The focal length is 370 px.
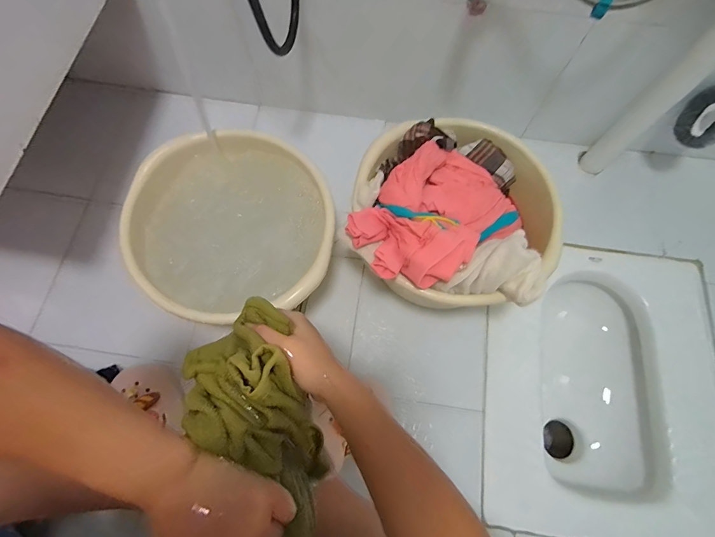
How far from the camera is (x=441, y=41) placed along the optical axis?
653 millimetres

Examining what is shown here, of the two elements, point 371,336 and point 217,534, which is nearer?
point 217,534

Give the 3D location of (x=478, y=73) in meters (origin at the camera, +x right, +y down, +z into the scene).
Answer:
(0.232, -0.373, 0.702)

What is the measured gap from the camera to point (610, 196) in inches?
32.65

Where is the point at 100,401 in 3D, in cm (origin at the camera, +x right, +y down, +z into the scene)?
(-16.2, 8.4, 23.2)

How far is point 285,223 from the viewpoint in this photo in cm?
62.5

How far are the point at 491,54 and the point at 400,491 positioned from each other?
28.34 inches

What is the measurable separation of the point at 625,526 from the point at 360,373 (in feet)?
1.576

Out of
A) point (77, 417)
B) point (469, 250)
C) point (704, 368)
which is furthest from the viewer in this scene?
point (704, 368)

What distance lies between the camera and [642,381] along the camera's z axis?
0.708 m

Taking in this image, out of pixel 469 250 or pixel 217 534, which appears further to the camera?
pixel 469 250

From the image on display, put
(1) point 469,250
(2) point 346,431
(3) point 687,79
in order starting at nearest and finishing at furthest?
(2) point 346,431 < (1) point 469,250 < (3) point 687,79

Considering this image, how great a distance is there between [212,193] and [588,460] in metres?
0.906

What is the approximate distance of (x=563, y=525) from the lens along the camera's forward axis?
0.607 meters

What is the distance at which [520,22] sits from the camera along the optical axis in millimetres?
624

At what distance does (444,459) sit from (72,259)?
31.79 inches

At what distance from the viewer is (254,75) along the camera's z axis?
0.899m

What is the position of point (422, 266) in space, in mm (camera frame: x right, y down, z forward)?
(90, -3, 511)

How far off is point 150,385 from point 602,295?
34.42 inches

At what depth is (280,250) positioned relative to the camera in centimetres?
60.1

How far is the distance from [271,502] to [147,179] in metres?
0.538

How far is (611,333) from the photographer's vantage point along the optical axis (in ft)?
2.459

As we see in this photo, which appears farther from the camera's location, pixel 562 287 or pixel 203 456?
pixel 562 287
